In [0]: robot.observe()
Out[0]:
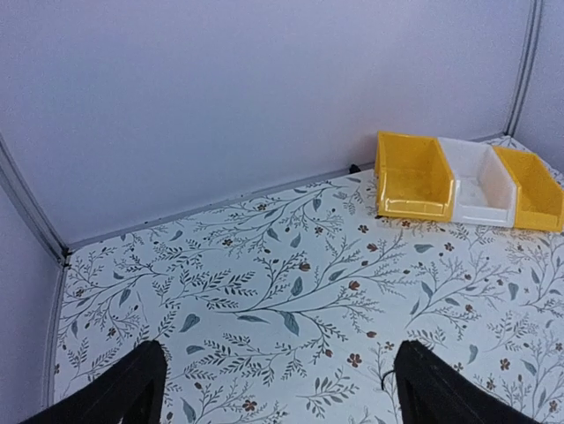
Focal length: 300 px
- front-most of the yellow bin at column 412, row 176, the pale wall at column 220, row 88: pale wall
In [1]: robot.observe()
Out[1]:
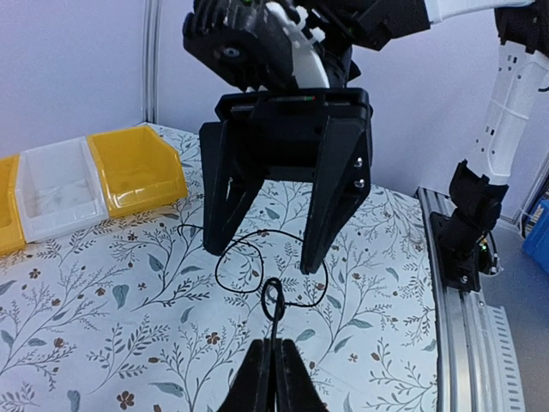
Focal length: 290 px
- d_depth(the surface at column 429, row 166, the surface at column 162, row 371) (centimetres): 37.3
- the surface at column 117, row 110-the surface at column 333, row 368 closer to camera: surface at column 333, row 368
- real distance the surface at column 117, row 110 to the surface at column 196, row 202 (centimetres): 40.7
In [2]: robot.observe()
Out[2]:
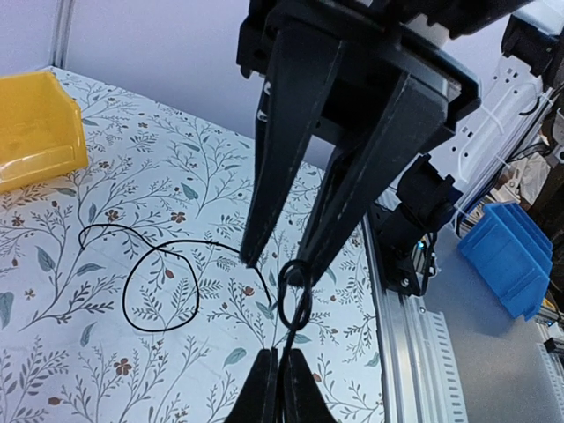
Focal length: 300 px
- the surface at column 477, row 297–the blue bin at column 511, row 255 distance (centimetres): 11.0
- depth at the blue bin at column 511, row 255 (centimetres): 45.4
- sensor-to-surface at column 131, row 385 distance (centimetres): 17.7
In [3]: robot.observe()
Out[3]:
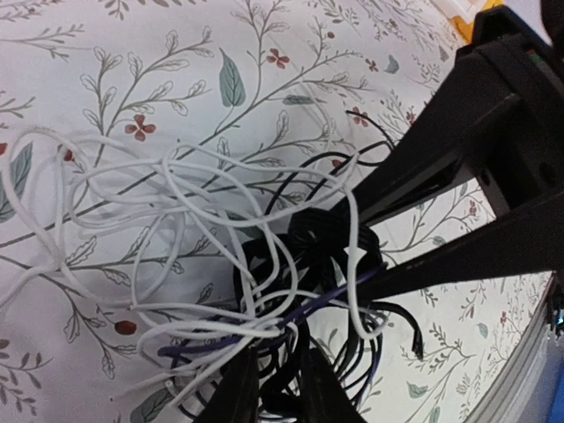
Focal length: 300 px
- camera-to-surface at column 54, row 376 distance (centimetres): 7.8
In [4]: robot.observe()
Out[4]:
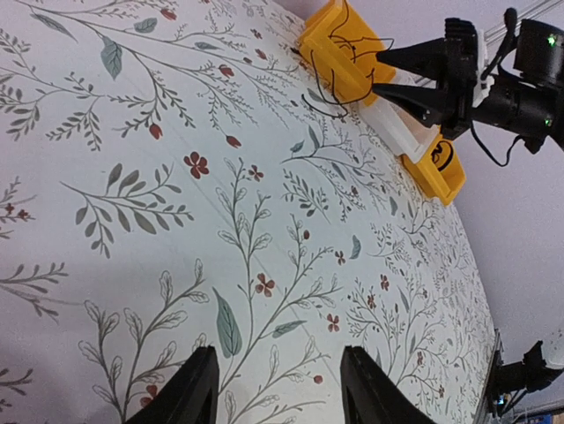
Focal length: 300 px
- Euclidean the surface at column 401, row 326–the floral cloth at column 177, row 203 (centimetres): 23.1
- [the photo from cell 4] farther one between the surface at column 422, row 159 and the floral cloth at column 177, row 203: surface at column 422, row 159
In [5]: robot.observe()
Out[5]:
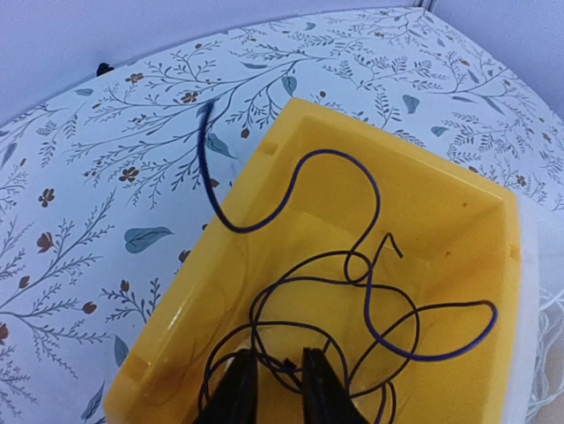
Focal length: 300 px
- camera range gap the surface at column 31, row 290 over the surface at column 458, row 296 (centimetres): 2.6
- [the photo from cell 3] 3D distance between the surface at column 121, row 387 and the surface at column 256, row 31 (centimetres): 18.7
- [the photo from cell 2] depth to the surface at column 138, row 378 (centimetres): 18.4
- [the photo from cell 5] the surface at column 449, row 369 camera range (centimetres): 10.5
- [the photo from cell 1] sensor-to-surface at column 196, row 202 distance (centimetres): 44.9
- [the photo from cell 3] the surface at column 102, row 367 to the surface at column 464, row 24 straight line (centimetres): 52.5
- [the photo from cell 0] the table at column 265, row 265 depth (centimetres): 42.3
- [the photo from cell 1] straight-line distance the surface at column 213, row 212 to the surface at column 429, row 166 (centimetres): 58.8
